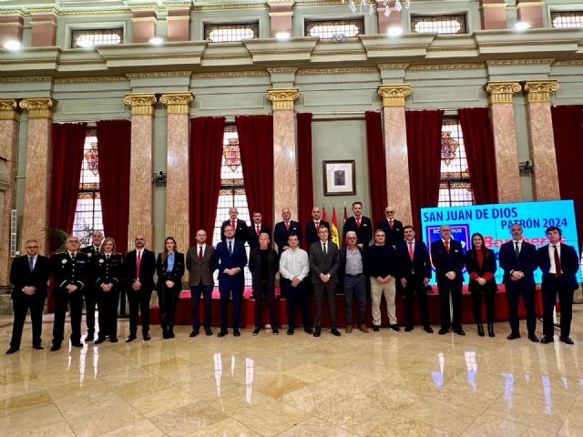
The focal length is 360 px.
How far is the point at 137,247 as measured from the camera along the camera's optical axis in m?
4.50

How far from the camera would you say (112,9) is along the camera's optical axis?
7332mm

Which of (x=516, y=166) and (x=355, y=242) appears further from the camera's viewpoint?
(x=516, y=166)

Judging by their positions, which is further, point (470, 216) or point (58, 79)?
point (58, 79)

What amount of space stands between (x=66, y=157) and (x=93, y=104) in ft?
3.93

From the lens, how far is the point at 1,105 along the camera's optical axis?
276 inches

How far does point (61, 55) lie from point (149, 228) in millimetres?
3843

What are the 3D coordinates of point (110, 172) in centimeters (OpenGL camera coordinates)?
(-349, 89, -696)

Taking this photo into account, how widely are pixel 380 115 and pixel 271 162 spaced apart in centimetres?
231

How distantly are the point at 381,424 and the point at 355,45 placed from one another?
659 centimetres

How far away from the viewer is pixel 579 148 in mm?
6727

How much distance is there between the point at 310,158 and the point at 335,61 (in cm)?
194

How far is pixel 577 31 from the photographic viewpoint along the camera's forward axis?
21.7ft

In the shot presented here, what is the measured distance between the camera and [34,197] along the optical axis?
6840 millimetres

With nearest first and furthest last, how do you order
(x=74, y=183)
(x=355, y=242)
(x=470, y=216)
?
(x=355, y=242) < (x=470, y=216) < (x=74, y=183)

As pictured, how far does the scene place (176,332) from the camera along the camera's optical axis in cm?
464

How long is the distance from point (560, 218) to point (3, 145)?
395 inches

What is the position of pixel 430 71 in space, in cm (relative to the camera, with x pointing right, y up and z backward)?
(273, 289, -707)

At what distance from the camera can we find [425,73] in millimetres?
7074

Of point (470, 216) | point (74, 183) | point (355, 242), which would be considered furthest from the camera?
point (74, 183)

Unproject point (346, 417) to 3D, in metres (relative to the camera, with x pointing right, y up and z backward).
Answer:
(0.34, -1.22, -2.22)

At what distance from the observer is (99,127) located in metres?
7.03

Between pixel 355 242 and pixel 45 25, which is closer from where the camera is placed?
pixel 355 242
